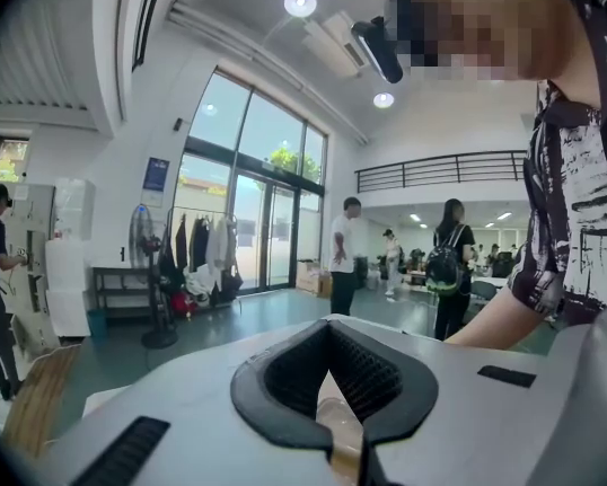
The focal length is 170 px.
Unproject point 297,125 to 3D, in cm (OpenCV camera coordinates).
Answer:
(-23.0, -316.6, 406.9)

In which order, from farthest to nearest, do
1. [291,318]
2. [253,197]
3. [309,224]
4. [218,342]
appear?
1. [309,224]
2. [253,197]
3. [291,318]
4. [218,342]

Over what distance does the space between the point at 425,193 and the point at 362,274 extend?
289.8 cm

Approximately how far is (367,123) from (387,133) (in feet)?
3.290

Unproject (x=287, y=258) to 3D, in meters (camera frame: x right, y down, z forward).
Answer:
(-0.399, 0.384, 4.147)

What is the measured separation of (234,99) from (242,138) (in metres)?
0.898

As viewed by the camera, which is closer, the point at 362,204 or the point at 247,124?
the point at 247,124

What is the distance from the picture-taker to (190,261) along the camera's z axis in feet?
7.158

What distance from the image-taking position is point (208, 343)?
5.570 ft

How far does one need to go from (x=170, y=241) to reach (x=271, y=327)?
187.5cm

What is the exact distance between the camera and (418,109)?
3793 millimetres

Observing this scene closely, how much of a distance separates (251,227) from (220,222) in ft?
2.955

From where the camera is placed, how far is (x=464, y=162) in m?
3.075

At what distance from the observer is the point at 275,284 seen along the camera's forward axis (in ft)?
12.954

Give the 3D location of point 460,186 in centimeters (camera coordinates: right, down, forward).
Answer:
(401.8, -145.0, 320.2)

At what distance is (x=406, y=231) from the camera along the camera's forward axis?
300.27 inches

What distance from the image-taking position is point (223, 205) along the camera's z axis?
303.6 centimetres

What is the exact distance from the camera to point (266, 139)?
137.90 inches

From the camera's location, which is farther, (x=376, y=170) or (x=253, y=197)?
(x=376, y=170)

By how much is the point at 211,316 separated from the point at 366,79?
6.692 m

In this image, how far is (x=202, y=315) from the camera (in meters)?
2.344

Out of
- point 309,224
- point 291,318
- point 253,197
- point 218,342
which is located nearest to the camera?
point 218,342

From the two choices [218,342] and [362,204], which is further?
[362,204]
